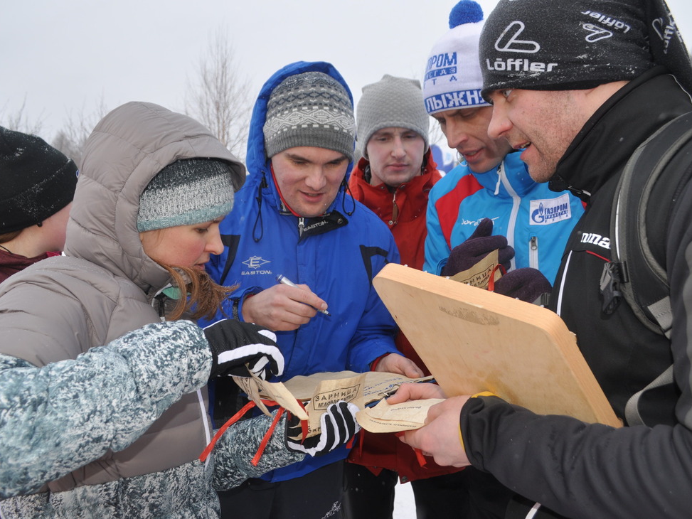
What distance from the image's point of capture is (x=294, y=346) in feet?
7.55

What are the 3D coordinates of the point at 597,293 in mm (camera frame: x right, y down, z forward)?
(580, 79, 1168)

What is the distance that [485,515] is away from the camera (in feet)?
6.80

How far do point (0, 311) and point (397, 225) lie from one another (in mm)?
2439

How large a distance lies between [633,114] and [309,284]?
149 cm

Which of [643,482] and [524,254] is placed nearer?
[643,482]

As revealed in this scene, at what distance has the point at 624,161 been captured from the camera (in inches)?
49.6

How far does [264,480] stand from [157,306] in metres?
0.92

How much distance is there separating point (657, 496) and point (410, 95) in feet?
9.97

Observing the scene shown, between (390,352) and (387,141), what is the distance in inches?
66.7

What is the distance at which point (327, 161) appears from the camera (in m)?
2.38

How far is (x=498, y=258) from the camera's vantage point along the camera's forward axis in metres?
2.08

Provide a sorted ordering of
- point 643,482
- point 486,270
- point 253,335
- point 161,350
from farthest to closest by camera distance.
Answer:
point 486,270 → point 253,335 → point 161,350 → point 643,482

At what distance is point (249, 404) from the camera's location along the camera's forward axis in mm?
1715

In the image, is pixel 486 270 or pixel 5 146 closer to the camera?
pixel 486 270

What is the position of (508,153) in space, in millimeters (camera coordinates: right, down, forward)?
(777, -506, 2438)

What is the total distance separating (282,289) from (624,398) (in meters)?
1.24

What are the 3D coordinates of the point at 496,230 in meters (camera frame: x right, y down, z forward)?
(0.72, -0.14, 2.43)

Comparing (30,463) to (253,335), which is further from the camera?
(253,335)

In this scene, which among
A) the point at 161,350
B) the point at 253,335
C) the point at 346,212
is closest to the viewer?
the point at 161,350

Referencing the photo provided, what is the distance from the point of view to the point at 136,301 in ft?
5.15

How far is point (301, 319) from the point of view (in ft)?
6.50

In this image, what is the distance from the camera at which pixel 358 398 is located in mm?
1742
